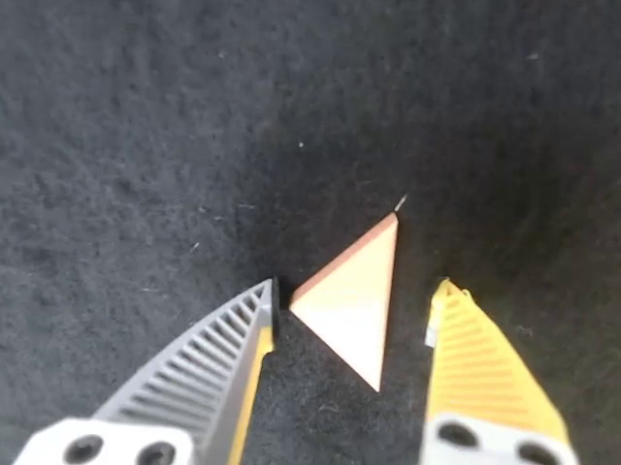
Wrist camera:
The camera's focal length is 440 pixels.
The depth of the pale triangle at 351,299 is 11.0 centimeters.
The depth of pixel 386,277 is 10.8 centimeters.
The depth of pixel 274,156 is 9.9 centimeters.
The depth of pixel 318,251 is 10.9 centimeters.
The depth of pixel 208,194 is 10.4 centimeters.
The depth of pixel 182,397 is 8.4 centimeters.
